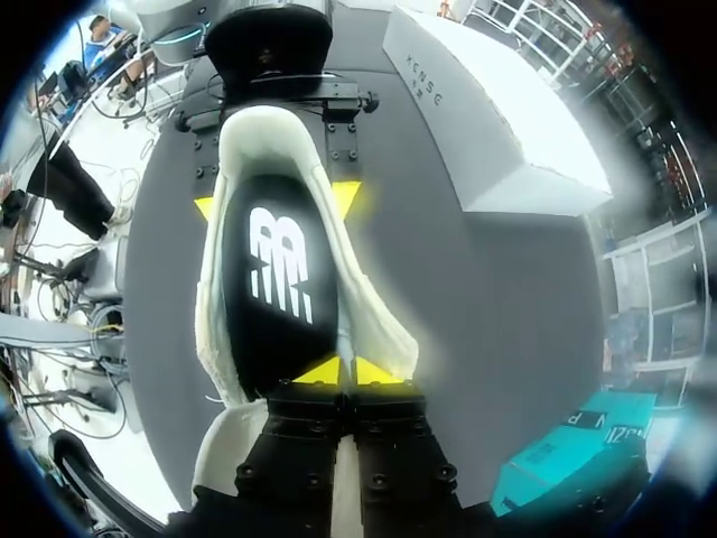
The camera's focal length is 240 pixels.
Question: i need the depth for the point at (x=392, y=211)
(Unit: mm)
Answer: 214 mm.

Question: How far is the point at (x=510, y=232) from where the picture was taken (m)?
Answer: 0.231 m.

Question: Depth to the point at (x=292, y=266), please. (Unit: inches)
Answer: 4.6 in.

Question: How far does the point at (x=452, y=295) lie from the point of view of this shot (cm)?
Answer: 20.4 cm.

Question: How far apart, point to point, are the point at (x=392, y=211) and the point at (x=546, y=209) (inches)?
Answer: 8.8 in.

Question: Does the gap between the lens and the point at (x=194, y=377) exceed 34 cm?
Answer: No.

